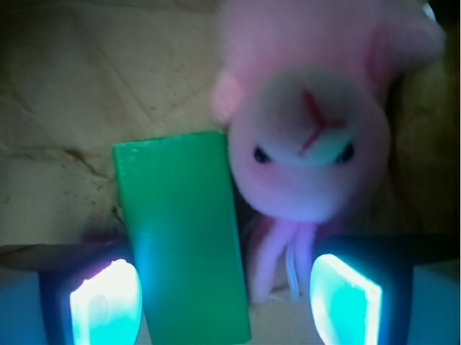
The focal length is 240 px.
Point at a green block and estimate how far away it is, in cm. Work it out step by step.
Pixel: (181, 229)
Edge pixels: (132, 250), (238, 235)
Span in pixels = sqrt((238 - 132)^2 + (250 - 235)^2) = 107 px
Actual span ≈ 3.3 cm
Distance from the camera = focal length * actual span / span in pixels = 240 * 3.3 / 107 = 7.4 cm
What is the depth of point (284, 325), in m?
0.082
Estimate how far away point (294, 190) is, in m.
0.071
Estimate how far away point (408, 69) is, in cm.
6.9
